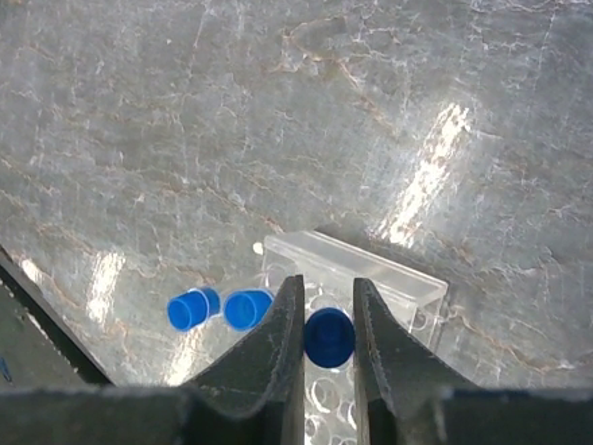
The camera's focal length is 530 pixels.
Compute the depth of point <256, 196> in camera coordinates. Tell me briefly.
Approximately 11.1 in.

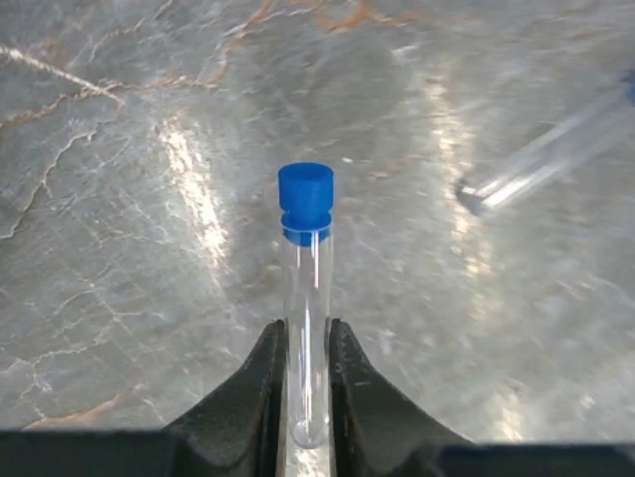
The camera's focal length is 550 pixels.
Compute the depth of point <313, 60> in camera coordinates. Tell me briefly.
Approximately 7.0 in.

